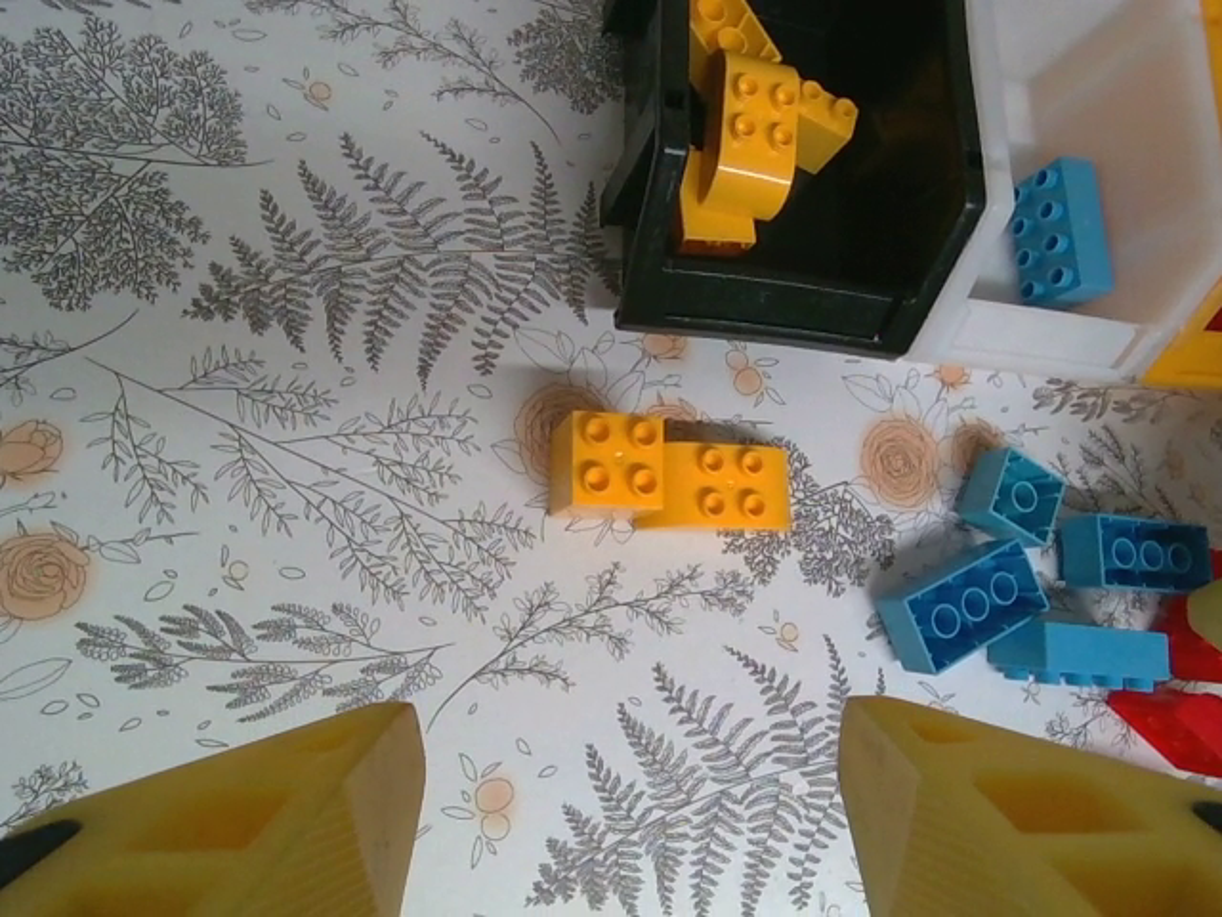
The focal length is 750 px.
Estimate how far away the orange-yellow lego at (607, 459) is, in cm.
24.5
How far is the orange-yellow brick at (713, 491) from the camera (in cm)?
27.7
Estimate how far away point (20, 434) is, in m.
0.233
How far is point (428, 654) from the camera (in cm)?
25.5
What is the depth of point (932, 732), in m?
0.080
